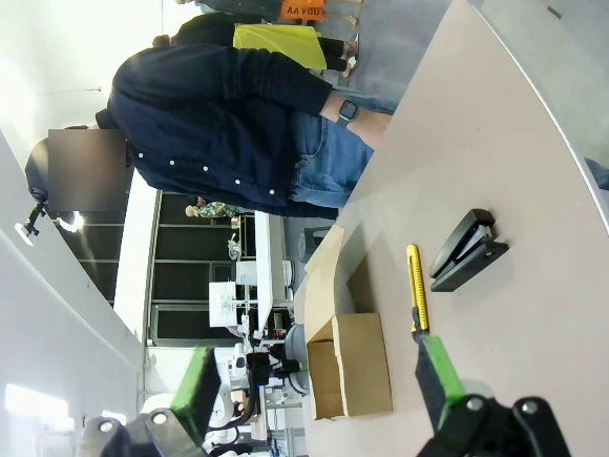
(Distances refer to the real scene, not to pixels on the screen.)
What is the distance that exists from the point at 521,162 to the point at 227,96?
23.89 inches

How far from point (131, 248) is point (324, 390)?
6.143 meters

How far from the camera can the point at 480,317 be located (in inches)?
15.56

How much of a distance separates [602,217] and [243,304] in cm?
508.5

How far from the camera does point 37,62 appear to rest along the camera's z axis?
2887 millimetres

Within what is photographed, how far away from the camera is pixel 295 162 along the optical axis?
0.886 meters

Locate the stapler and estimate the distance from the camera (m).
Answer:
(469, 250), 0.391 m

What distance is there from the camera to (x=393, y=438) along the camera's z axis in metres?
0.574

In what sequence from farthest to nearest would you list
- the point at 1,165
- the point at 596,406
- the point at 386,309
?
the point at 1,165, the point at 386,309, the point at 596,406

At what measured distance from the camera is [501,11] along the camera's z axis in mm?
1321

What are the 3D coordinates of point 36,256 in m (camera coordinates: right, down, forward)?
(-2.131, 0.207, 2.483)

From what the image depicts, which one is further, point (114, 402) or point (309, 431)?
point (114, 402)

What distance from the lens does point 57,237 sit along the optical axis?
285.4 cm

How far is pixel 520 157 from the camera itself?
0.340 metres

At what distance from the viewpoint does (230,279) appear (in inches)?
251.04

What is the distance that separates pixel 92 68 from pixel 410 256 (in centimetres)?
398.2

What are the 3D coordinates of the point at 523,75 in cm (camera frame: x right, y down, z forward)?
(22.5, -16.0, 32.4)

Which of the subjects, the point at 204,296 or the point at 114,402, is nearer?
the point at 114,402
